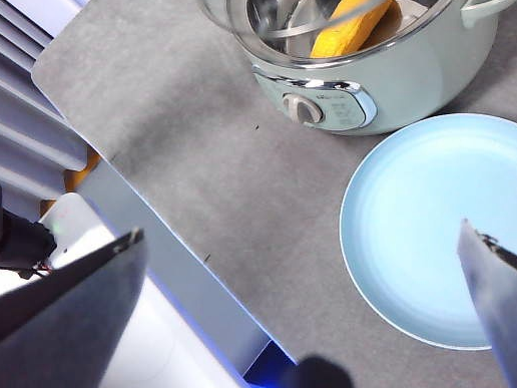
<question>Give the straight-line distance between the corn and the tool tip. [millimetres] Return JSON.</question>
<answer>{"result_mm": 329}</answer>
<question>If you want to line up with the light-blue plate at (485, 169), is it a left or a right move? Return JSON.</question>
<answer>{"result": "right"}</answer>
<question>Along the approach direction, how far is the light-blue plate past the fingertips, in millimetres? Return JSON.</question>
<answer>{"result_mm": 255}</answer>
